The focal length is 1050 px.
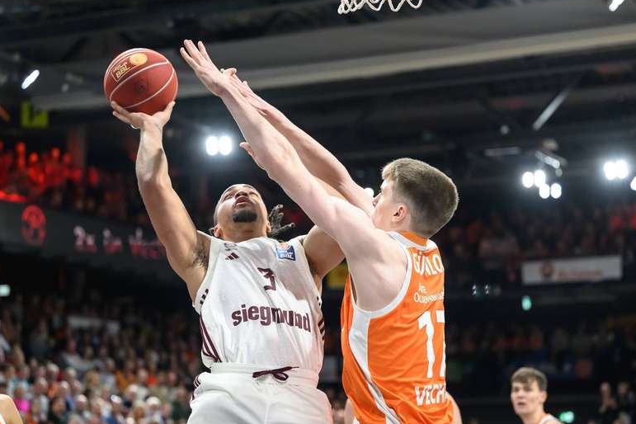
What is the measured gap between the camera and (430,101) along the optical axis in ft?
61.4

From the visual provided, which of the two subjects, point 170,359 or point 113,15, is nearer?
point 113,15

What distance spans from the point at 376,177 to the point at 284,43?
788 cm

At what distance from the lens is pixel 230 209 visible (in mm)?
5139

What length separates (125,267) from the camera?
910 inches

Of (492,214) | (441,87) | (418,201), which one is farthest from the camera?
(492,214)

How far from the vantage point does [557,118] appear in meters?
21.6

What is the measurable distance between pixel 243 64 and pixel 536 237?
12.0m

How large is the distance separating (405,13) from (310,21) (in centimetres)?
187

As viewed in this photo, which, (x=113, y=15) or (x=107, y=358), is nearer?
(x=113, y=15)

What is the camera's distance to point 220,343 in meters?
4.73

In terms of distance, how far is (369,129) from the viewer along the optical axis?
2350cm

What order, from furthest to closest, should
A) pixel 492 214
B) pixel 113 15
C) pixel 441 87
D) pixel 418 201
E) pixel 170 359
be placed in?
pixel 492 214
pixel 170 359
pixel 441 87
pixel 113 15
pixel 418 201

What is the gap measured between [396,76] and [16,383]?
7306mm

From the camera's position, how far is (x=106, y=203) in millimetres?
23771

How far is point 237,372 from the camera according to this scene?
15.3ft

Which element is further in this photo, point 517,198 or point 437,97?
point 517,198

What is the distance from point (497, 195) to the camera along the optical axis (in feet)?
96.3

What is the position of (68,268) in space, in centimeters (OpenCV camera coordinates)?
(-588, 133, 2489)

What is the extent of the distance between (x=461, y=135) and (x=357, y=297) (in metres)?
16.8

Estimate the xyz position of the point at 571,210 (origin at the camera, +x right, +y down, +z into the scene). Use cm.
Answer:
(640, -3, 2657)

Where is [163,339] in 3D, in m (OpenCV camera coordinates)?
(-3.61, 2.99, 24.74)

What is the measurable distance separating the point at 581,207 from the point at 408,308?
24027mm
